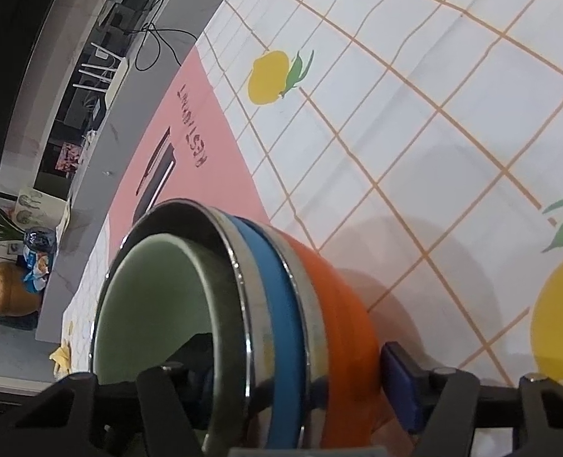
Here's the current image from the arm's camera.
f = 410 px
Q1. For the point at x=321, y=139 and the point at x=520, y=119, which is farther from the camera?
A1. point at x=321, y=139

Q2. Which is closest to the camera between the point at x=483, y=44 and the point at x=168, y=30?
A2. point at x=483, y=44

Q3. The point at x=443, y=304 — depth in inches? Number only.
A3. 6.4

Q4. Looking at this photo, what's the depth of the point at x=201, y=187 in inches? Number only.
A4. 14.3

